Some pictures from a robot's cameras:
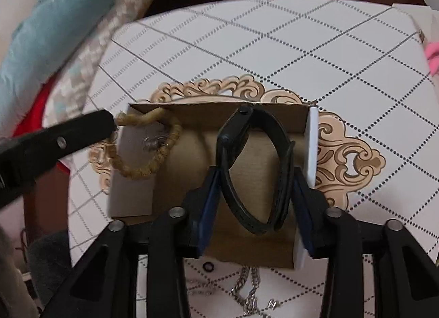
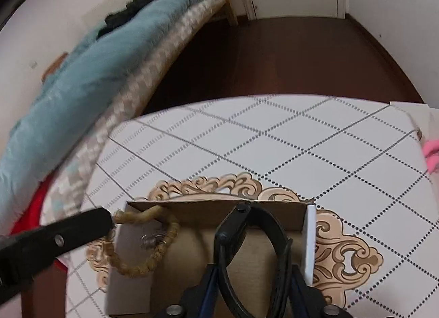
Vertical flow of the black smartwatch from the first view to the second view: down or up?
down
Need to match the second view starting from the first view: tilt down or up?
up
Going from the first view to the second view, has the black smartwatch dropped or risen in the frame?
dropped
